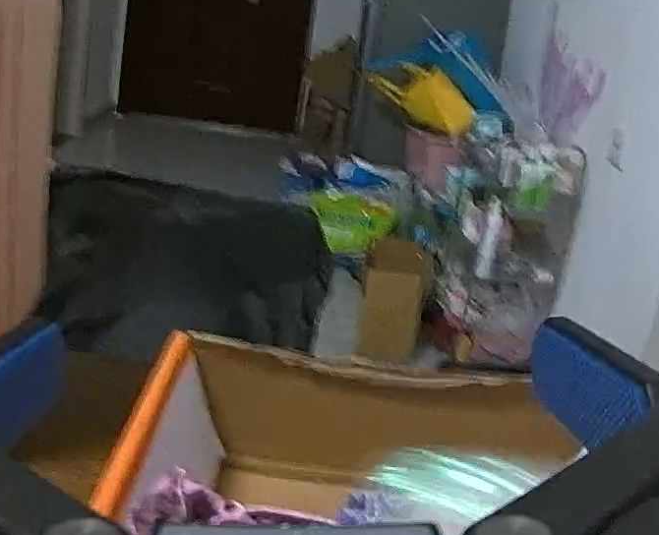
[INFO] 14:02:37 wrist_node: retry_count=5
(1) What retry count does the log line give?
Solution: The log gives a retry count of 5.
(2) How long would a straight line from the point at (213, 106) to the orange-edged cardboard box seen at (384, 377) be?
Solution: ~4.387 meters
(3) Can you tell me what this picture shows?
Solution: A blurry indoor view over an open cardboard box with shiny wrapping and purple fabric in it, with a dark-covered piece of furniture, a cluttered pile of household items and a dark door beyond.
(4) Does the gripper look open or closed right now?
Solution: The gripper looks open, with its two blue pads wide apart.
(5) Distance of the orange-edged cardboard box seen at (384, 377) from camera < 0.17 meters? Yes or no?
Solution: no
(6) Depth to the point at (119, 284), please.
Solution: ~1.074 meters
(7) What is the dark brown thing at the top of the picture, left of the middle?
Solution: A door
